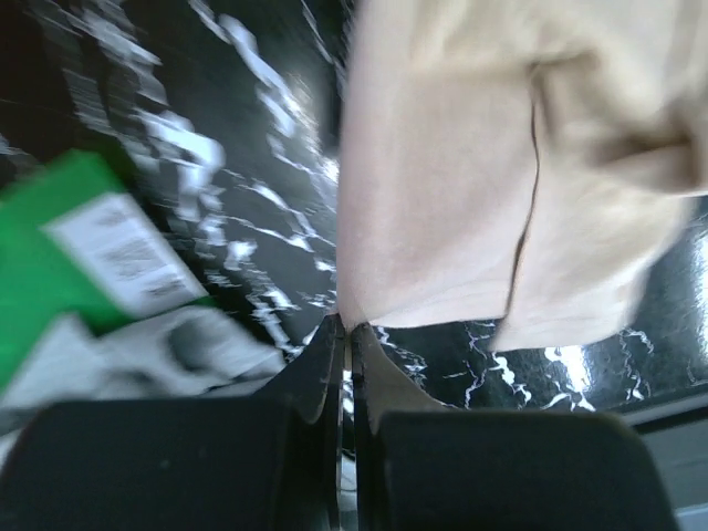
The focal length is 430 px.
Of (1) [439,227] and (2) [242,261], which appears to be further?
(2) [242,261]

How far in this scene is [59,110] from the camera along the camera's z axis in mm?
205

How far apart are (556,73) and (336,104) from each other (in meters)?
0.099

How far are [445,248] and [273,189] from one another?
3.70 inches

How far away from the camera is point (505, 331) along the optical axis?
0.271m

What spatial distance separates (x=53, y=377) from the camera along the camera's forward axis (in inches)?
10.98

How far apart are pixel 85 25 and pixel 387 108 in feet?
0.448

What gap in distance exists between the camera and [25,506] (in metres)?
0.029

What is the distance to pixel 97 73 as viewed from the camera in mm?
196

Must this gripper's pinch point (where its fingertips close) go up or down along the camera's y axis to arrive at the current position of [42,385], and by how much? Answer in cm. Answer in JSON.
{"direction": "down", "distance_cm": 5.8}

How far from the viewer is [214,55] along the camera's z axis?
192 mm

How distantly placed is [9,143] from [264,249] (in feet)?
0.446

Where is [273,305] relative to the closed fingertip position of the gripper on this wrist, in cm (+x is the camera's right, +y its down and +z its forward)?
(-4.9, 0.3, 11.8)

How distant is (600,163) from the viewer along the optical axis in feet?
0.676

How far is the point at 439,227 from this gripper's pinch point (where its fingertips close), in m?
0.089

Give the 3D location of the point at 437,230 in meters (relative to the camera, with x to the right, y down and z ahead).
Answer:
(0.041, -0.019, 0.215)

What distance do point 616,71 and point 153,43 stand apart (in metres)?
0.202

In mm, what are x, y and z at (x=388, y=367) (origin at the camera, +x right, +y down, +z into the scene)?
(8, 22, 98)

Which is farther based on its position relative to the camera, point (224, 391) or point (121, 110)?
point (224, 391)

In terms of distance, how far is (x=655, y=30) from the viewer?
0.176 metres

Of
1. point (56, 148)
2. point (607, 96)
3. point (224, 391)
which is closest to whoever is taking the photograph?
point (607, 96)

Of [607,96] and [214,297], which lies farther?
[214,297]

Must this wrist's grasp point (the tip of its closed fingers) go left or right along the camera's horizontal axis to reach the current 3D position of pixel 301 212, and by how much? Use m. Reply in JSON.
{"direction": "left", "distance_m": 0.027}

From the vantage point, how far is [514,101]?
19.6 centimetres

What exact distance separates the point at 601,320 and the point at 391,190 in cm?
16.5

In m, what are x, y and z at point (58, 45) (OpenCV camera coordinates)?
(-0.133, -0.100, 0.190)

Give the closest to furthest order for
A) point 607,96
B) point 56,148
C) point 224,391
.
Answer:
point 607,96 < point 56,148 < point 224,391
